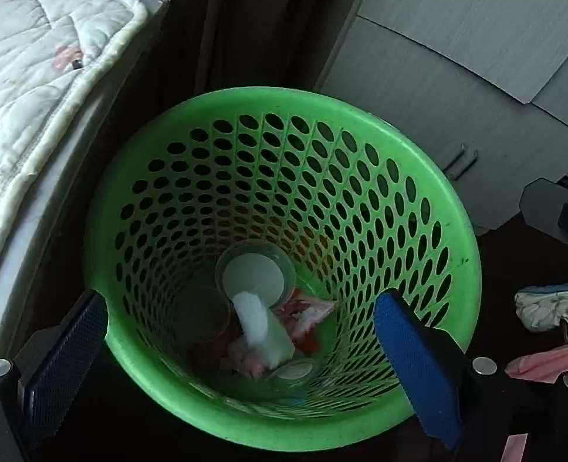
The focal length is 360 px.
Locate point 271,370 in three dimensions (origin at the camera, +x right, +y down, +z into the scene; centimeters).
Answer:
(-1.0, 15.1, 37.1)

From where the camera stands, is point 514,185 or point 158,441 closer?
point 158,441

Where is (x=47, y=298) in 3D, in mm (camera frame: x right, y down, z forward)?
(-120, 38, 156)

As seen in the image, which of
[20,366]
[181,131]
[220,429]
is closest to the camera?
[20,366]

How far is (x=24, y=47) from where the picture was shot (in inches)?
6.55

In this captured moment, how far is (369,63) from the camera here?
1.700 feet

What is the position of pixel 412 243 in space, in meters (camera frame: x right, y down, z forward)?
(0.112, 0.012, 0.302)

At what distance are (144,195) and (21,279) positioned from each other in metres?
0.140

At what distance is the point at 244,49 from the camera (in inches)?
24.53

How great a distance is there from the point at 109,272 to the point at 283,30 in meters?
0.571

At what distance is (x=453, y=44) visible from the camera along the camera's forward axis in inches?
18.03

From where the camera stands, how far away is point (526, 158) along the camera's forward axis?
665 mm

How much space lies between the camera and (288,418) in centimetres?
17.7

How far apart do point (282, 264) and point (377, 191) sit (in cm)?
16.7

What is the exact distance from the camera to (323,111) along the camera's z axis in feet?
0.972

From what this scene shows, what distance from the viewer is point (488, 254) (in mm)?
933

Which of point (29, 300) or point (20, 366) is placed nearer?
point (20, 366)

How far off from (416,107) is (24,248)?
2.042 feet

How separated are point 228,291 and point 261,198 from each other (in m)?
0.115

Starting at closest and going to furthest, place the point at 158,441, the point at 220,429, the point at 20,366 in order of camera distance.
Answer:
1. the point at 20,366
2. the point at 220,429
3. the point at 158,441

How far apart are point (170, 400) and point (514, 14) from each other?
606 millimetres

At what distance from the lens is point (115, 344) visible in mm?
164

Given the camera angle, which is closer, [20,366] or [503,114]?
[20,366]
